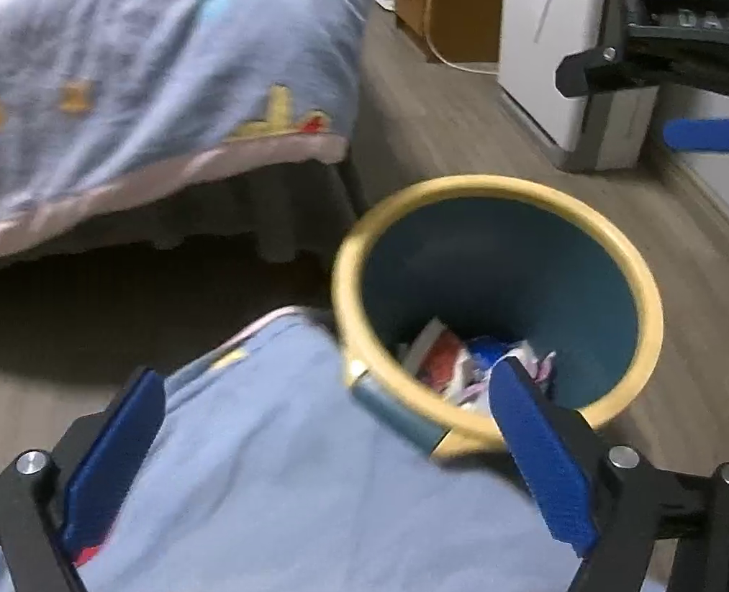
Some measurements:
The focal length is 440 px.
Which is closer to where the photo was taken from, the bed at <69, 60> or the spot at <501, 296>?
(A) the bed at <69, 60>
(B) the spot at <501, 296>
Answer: A
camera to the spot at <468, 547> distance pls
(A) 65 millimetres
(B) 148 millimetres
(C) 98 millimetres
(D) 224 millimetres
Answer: D
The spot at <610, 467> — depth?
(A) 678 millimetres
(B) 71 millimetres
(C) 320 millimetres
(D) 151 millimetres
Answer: B
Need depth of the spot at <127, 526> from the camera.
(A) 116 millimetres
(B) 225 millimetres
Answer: B
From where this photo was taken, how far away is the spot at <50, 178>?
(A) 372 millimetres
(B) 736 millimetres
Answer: A
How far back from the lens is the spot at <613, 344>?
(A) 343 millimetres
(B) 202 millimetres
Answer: A
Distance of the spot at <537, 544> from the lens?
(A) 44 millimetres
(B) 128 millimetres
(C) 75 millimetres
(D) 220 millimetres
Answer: D
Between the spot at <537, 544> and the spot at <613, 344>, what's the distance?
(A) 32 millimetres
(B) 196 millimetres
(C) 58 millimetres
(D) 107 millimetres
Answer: B
